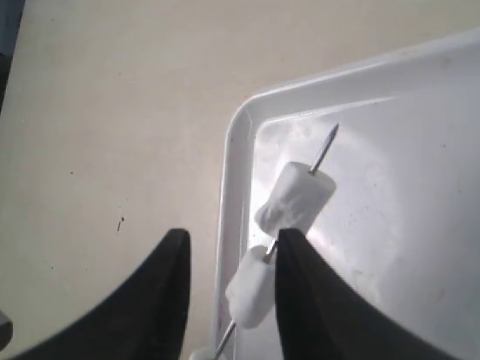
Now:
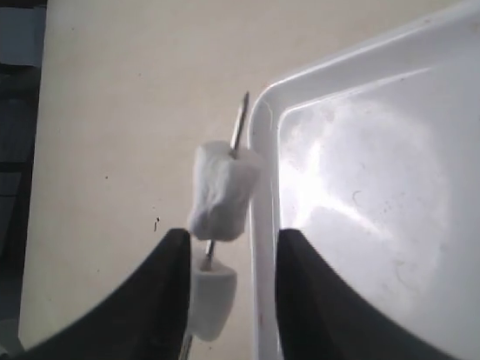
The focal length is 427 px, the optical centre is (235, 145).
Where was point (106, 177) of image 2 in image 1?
[72, 173]
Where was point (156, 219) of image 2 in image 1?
[121, 219]
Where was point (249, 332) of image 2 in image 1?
[206, 334]
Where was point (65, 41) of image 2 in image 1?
[42, 32]
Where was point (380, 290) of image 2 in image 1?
hidden
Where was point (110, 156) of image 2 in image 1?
[79, 152]
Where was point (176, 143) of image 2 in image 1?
[150, 144]
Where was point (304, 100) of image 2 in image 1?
[283, 114]
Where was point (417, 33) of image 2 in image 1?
[394, 63]
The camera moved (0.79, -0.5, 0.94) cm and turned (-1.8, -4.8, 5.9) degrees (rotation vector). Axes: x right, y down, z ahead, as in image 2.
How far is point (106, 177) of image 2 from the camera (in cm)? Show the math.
Same point in image 1: (72, 173)
Lens distortion: small
Without the rotation = (72, 173) rotated by (1.8, 4.8, -5.9) degrees = (115, 173)
Parallax in x = 115 − 106 = 9 px, too small to triangulate
Depth by eye ≈ 50.3 cm
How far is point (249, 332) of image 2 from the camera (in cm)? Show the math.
Same point in image 1: (206, 334)
Lens distortion: small
Without the rotation = (206, 334) rotated by (1.8, 4.8, -5.9) degrees = (261, 318)
Parallax in y = 318 − 332 = -14 px
Pixels from centre = 318 − 145 = 173 px
Depth = (focal length × move down − pixels from centre × move ahead) / parallax = (427 × (-0.5) − 173 × 0.94) / (-14) = (-213.5 − 162.62) / (-14) = -376.12 / (-14) = 26.9 cm
